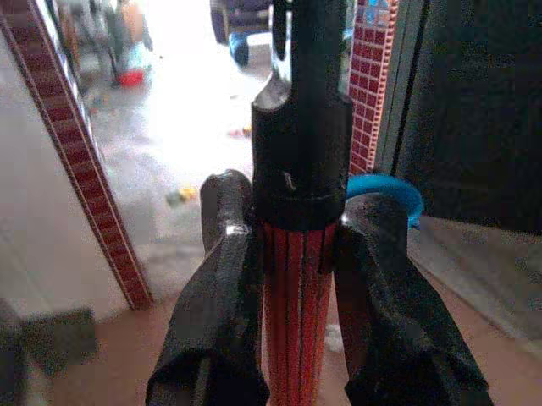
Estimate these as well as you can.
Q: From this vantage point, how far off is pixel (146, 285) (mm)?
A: 1036 mm.
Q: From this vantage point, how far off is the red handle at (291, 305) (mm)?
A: 99 mm.
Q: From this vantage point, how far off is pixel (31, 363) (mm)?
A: 871 mm.
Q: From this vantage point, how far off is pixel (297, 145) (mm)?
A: 71 mm.
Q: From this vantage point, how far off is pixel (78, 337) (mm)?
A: 958 mm.
